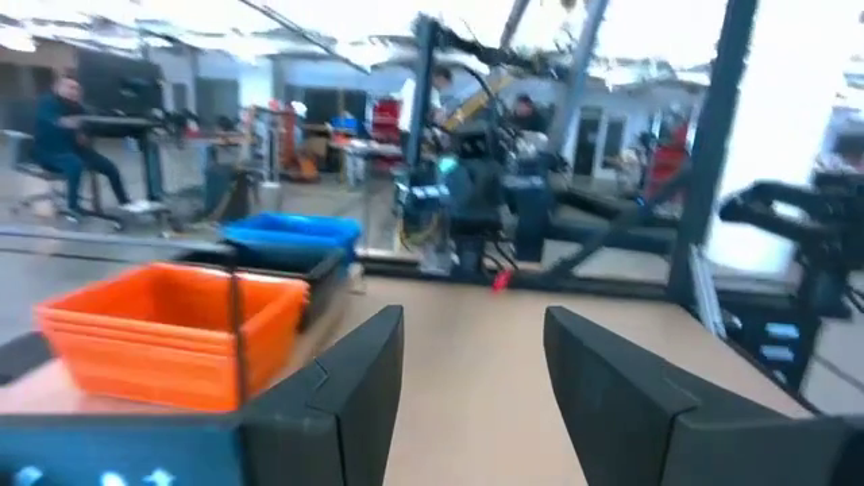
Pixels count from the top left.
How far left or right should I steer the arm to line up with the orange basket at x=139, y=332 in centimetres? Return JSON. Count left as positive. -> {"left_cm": 22.6}
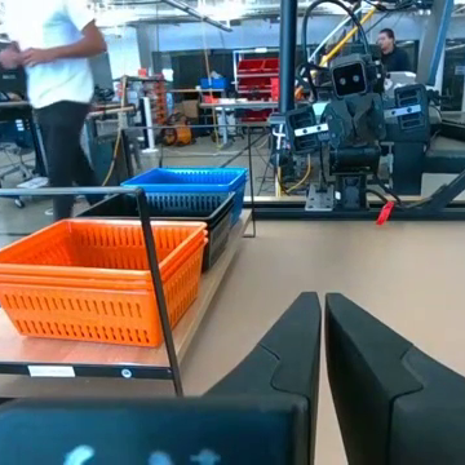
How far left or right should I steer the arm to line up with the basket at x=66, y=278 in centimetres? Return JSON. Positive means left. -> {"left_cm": 16.8}
